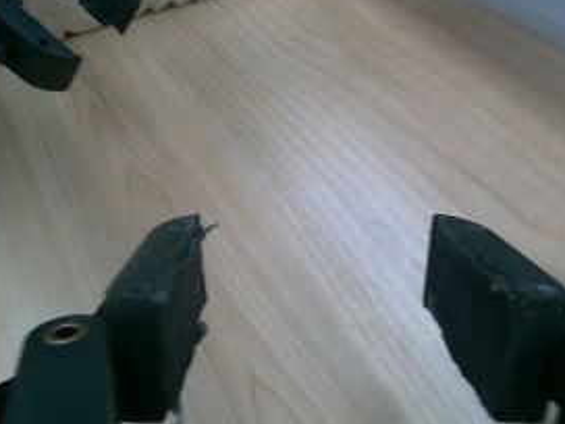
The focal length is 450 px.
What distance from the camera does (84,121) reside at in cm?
26.2

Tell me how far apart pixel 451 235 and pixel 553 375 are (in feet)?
0.095

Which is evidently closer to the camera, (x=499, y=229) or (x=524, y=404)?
(x=524, y=404)

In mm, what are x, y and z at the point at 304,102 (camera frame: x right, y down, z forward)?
(11, -57, 239)

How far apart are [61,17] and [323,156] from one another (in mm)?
202

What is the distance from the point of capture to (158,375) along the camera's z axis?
0.073 metres

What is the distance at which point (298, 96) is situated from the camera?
24.2 centimetres

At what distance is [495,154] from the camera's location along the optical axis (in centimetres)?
20.3

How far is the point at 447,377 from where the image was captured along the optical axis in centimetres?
16.3

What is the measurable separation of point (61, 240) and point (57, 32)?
0.153 metres

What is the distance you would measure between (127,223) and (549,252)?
7.37 inches

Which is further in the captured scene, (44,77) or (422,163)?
(422,163)

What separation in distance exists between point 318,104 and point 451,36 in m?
0.081

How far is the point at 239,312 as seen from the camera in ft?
0.619

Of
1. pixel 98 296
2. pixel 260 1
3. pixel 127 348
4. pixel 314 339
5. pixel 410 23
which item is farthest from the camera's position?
pixel 260 1

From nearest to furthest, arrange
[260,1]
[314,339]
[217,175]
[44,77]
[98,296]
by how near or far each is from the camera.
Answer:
[44,77], [314,339], [98,296], [217,175], [260,1]

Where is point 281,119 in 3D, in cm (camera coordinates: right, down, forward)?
(-0.1, -4.8, 23.6)

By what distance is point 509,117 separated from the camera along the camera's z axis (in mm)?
211

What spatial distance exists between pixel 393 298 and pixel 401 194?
4.9 cm

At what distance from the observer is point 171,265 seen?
8.0 cm

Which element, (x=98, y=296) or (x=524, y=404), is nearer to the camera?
(x=524, y=404)

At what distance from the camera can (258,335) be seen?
18.3 centimetres

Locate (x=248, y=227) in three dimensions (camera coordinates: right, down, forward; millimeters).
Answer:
(-16, 7, 208)
